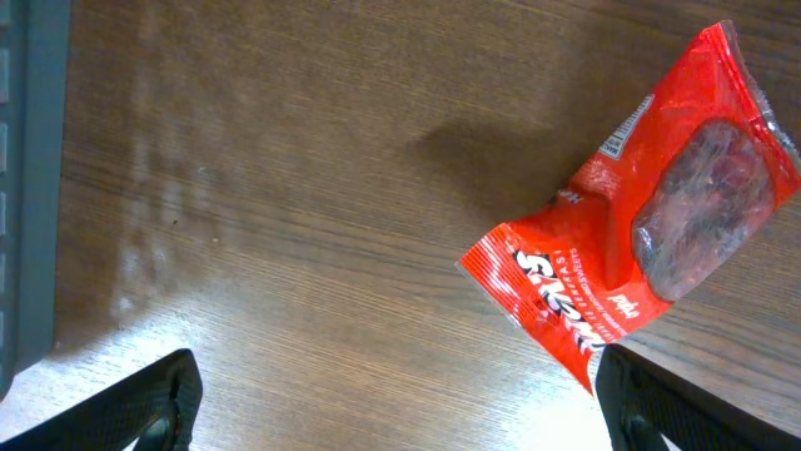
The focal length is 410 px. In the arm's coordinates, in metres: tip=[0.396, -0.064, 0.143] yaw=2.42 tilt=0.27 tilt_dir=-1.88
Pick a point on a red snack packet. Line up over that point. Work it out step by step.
Red snack packet: at (588, 267)
Spot straight below the gripper: (428, 230)
Gap right in the picture ≈ 0.075 m
Gap up in the picture ≈ -0.002 m
Picture right, in the arm's axes = (cos(yaw), sin(yaw)) = (cos(2.42), sin(2.42)) = (-0.751, 0.661)
Picture up, in the arm's axes = (-sin(yaw), cos(yaw)) = (-0.661, -0.751)
Move = gap right · picture right + gap up · picture up = 0.075 · (-0.751, 0.661) + (-0.002) · (-0.661, -0.751) = (-0.055, 0.051) m
Goal = tip + move = (0.396, -0.064) + (-0.055, 0.051) = (0.341, -0.013) m
Length of the move = √((-0.055)² + 0.051²) = 0.075 m
Lined up to begin with (within 0.02 m)? 0.075 ≥ 0.02, so no
